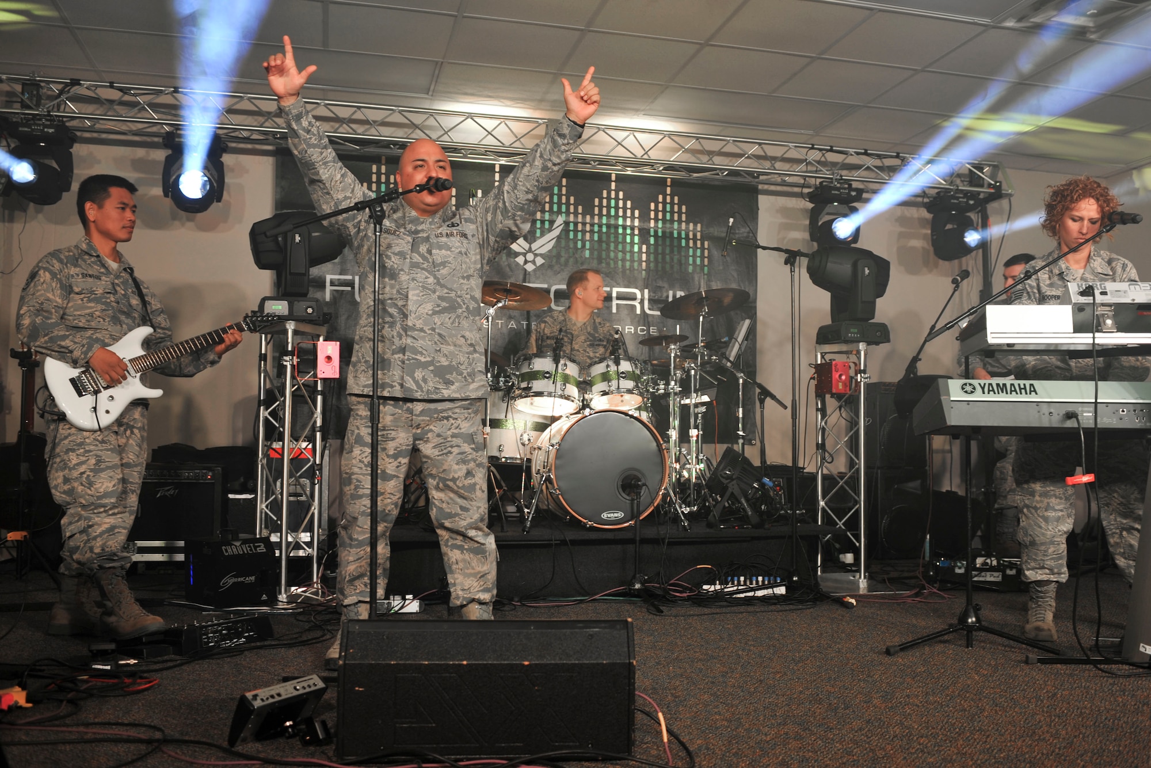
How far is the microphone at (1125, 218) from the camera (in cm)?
299.8
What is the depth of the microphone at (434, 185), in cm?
265.2
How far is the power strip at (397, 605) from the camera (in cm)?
410.9
